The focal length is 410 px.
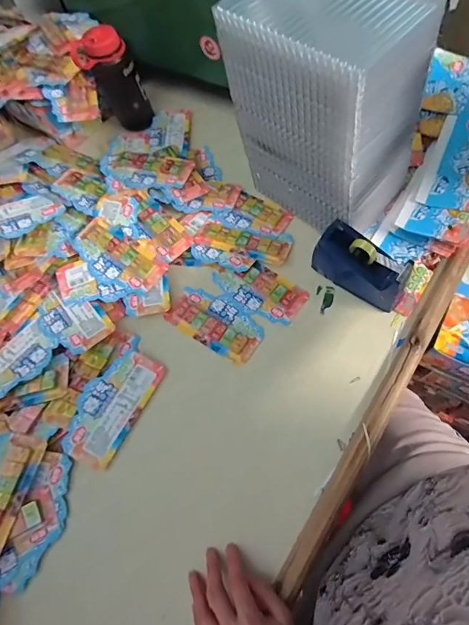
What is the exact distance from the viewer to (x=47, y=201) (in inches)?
27.14

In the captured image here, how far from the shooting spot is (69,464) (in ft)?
1.853

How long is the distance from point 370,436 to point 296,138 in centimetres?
37.9

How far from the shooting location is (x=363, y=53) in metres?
0.437

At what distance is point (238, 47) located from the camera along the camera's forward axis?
0.435 m

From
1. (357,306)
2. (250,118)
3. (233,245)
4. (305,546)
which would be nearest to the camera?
(305,546)

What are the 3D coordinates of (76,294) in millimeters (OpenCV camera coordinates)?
(-225, -30, 635)

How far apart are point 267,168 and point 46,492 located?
51.5cm

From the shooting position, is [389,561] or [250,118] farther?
[250,118]

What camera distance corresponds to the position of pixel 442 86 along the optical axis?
2.146 ft

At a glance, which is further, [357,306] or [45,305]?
[45,305]

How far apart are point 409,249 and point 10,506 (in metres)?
0.622

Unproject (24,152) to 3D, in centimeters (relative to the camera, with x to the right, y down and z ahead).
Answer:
(-35.6, -28.3, 74.8)

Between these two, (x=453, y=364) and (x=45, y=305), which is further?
(x=45, y=305)

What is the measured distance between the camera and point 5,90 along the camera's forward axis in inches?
27.11

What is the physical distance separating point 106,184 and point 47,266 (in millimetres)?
165

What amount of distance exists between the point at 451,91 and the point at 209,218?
1.565 ft

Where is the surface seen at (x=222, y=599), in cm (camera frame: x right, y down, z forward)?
(-0.8, 29.3, 44.5)

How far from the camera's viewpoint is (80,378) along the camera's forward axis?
1.946ft

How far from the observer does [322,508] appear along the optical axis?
18.93 inches

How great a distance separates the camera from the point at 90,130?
0.779m

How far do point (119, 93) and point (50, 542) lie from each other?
67.8cm

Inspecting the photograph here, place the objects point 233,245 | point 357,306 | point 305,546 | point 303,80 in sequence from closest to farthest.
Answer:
point 303,80 < point 305,546 < point 357,306 < point 233,245
